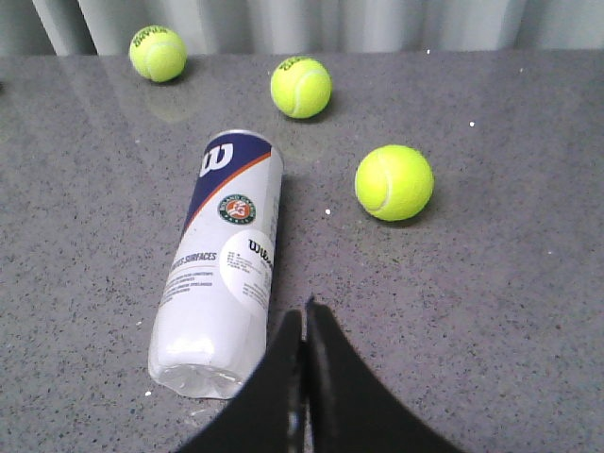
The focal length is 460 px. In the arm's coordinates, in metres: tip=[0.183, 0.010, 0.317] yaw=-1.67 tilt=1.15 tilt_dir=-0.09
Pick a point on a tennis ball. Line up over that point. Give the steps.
Tennis ball: pixel (394, 178)
Spot straight below the gripper: below the picture
Error right in the picture ≈ 0.068 m
Error up in the picture ≈ 0.229 m
Picture right, in the arm's axes = (cos(yaw), sin(yaw)) = (cos(-1.67), sin(-1.67)) = (-0.099, -0.995)
Picture up, in the arm's axes = (-sin(yaw), cos(yaw)) = (0.995, -0.099)
Move = error right · picture right + error up · picture up = 0.068 · (-0.099, -0.995) + 0.229 · (0.995, -0.099) = (0.221, -0.090) m
Goal = tip + move = (0.183, 0.010) + (0.221, -0.090) = (0.404, -0.080) m
Length of the move = √(0.221² + (-0.090)²) = 0.239 m
Lined up already (within 0.02 m)? 0.239 ≥ 0.02, so no
